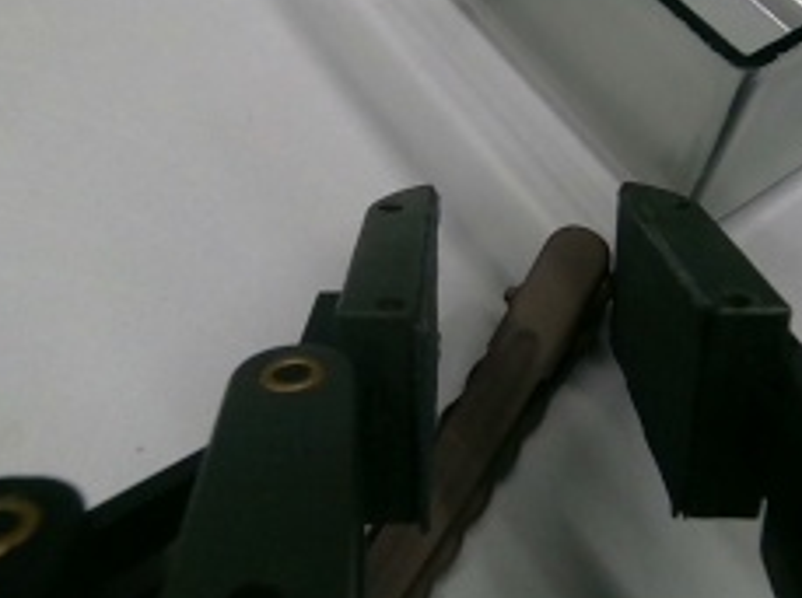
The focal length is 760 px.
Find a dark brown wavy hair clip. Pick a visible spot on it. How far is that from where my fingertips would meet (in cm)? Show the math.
Where the fingertips would meet: at (520, 240), depth ≈ 11.2 cm
Dark brown wavy hair clip: at (516, 382), depth ≈ 10.2 cm
Forward = object depth - fingertip depth = 10.2 - 11.2 = -1.0 cm
Right of the fingertips ≈ -0.1 cm
Down from the fingertips ≈ 1.8 cm
Straight-line distance = √(forward² + right² + down²) = √((-1.0)² + (-0.1)² + 1.8²) = 2.1 cm
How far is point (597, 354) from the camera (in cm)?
9.8
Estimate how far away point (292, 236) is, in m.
0.118
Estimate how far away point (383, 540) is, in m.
0.081
